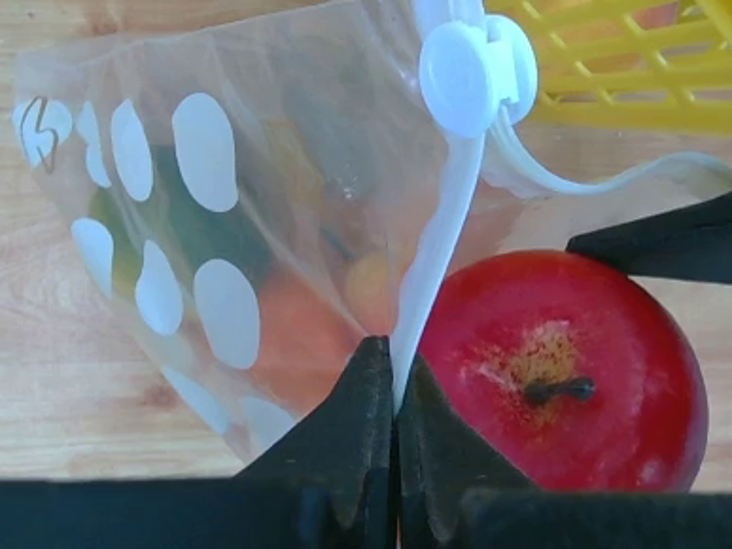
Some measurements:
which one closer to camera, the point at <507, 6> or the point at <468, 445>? point at <468, 445>
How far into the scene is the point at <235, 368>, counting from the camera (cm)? 22.2
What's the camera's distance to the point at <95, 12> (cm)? 34.5
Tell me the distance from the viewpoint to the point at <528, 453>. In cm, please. 15.4
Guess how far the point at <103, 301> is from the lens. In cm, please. 35.7
